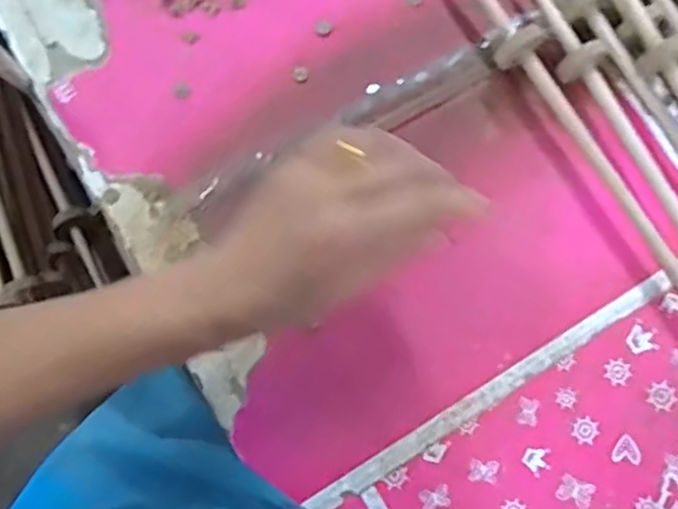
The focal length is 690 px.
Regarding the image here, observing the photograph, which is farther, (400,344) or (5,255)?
(5,255)

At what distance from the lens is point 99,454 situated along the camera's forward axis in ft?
1.673

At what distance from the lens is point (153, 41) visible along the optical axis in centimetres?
48.8

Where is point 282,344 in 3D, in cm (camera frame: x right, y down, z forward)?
(-3.5, 5.9, 45.2)

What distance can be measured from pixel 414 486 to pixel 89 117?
0.330 meters

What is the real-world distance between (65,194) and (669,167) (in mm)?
540

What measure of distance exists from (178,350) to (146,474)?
16.5 centimetres

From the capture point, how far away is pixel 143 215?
1.538 ft

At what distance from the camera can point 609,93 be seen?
455 mm

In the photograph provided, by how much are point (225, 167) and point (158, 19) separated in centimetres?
11.8

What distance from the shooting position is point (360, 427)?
1.449ft

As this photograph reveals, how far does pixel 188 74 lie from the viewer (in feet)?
1.589

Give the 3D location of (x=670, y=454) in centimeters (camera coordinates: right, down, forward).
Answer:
(21.1, 12.7, 42.6)

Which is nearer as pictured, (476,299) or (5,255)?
(476,299)

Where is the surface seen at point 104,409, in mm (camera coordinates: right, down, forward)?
(-174, 116, 532)

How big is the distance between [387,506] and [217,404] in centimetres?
12.5

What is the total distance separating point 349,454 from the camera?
438 mm

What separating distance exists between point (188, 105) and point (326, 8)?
4.70 inches

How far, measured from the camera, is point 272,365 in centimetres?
44.9

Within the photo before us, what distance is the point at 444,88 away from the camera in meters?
0.475

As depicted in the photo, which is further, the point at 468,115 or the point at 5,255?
the point at 5,255
